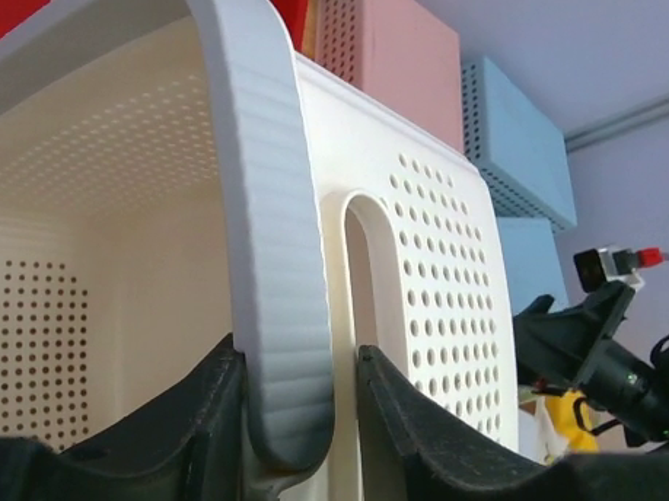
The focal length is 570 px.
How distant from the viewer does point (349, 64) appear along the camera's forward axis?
2.289 ft

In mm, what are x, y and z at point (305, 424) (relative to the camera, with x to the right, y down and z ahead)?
(-6, 38, 122)

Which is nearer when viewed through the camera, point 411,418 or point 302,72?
point 411,418

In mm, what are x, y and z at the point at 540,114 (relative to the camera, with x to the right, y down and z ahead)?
(346, -229, 990)

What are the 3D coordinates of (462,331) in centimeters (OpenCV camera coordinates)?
(4.9, 3.1, 21.8)

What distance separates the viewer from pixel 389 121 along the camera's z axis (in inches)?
8.34

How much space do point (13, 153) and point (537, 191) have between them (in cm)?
80.0

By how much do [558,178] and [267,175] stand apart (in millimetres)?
938

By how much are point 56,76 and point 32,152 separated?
0.207ft

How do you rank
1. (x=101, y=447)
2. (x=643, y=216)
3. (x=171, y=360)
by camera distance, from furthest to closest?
(x=643, y=216) → (x=171, y=360) → (x=101, y=447)

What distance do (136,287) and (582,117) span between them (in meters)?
0.975

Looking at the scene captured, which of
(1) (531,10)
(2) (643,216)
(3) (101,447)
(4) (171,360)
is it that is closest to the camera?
(3) (101,447)

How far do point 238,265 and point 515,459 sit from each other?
0.071 metres

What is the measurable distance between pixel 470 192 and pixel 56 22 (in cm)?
17.4

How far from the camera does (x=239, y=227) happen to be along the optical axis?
126 millimetres

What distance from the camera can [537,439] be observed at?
2.494ft

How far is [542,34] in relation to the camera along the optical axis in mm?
884

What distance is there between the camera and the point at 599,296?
0.472m

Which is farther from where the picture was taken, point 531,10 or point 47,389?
point 531,10

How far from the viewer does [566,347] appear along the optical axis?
460 millimetres

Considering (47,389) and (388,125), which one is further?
(47,389)

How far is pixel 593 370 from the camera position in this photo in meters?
0.464

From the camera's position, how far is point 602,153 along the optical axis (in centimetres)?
107.4
